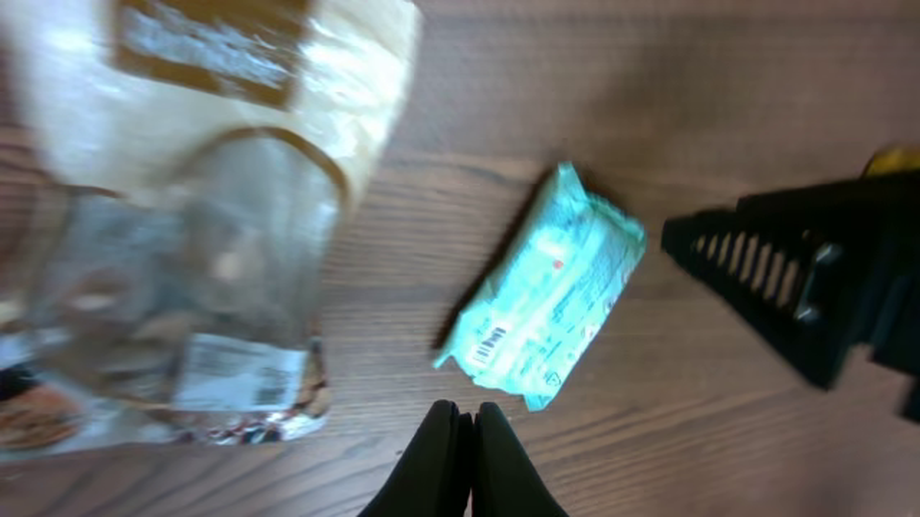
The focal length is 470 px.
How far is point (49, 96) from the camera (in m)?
0.168
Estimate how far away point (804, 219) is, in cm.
15.1
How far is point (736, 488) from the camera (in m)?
0.381
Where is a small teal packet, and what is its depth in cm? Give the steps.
Position in the image: (528, 323)
Opposite edges: (487, 387), (607, 201)
Size in the image = √((607 - 487)² + (387 - 201)²) = 221 px
True size ≈ 12.7 cm
Depth = focal length × true size / size in the image = 470 × 12.7 / 221 = 27.0 cm
